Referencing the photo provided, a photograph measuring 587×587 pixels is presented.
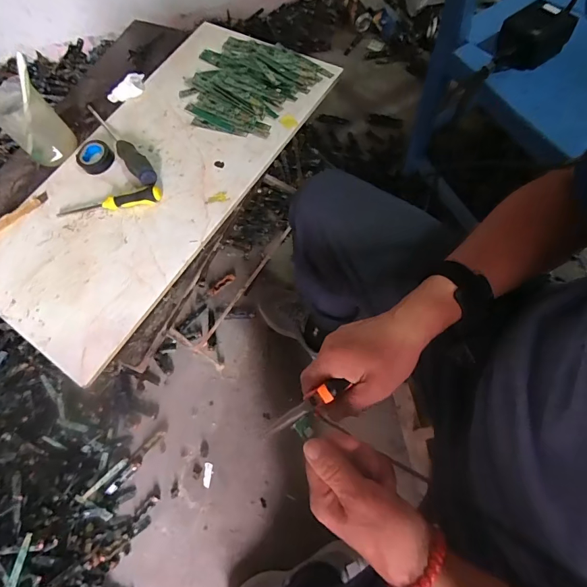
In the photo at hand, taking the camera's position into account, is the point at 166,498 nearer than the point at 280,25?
Yes

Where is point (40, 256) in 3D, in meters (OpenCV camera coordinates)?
(-0.354, -0.052, 0.534)

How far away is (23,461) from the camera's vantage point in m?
0.794

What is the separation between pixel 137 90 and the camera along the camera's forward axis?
2.029 feet

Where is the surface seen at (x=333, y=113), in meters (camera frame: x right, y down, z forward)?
(0.111, -0.498, 1.052)

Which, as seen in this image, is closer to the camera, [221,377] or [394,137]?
[221,377]

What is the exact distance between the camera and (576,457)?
27.3cm

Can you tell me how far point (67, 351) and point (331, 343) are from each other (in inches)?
13.27

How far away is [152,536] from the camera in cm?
77.4

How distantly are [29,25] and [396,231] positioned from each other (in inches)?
51.04

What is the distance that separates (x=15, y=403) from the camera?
86.2cm

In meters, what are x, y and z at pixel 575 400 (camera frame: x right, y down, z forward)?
(0.211, 0.080, 0.285)

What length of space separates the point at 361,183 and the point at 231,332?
536 mm

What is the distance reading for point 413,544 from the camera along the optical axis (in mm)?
271

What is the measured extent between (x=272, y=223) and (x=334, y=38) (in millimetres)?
578

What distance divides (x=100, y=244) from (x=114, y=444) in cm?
53.1

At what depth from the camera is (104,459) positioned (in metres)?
0.830

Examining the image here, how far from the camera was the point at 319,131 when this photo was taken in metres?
1.043

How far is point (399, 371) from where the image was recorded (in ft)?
1.094

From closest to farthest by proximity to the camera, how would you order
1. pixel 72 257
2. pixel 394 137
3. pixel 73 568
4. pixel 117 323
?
pixel 117 323 < pixel 72 257 < pixel 73 568 < pixel 394 137

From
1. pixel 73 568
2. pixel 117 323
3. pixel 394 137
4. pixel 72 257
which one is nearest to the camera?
pixel 117 323

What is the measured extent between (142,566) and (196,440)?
24.6cm

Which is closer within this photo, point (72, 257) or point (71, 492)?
point (72, 257)
